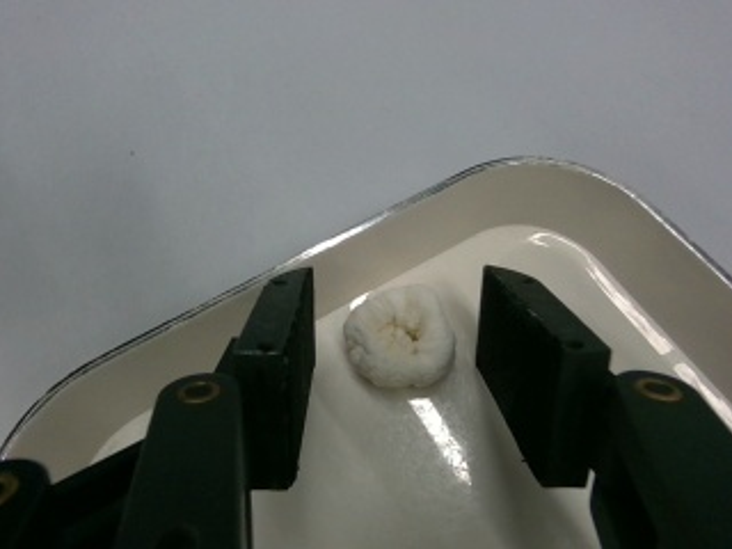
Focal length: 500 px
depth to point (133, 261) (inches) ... 5.2
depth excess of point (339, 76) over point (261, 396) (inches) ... 3.7
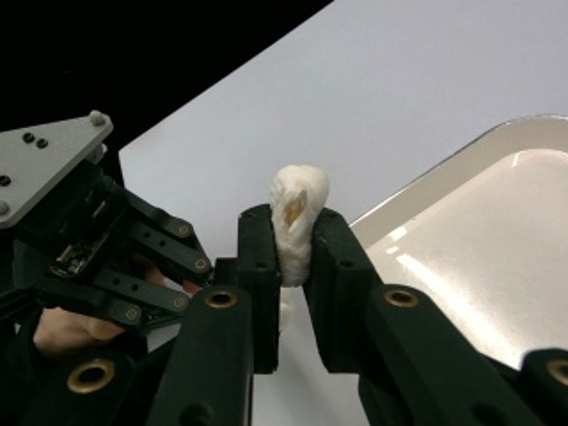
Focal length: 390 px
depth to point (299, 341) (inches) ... 8.3
